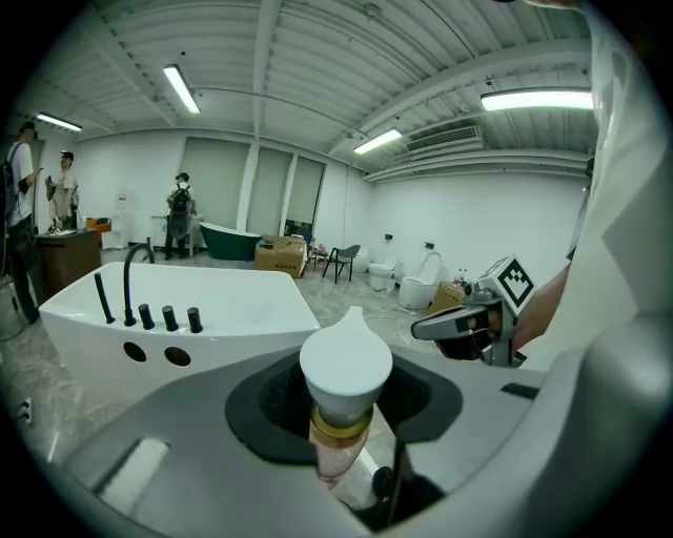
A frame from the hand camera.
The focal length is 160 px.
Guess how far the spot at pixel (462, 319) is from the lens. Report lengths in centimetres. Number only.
17
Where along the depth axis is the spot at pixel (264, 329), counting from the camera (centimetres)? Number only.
57
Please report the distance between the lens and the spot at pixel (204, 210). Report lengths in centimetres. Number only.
289
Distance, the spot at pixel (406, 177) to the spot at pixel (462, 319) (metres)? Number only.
4.04
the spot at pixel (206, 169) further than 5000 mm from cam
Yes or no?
No.
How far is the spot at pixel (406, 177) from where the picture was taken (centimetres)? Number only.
325
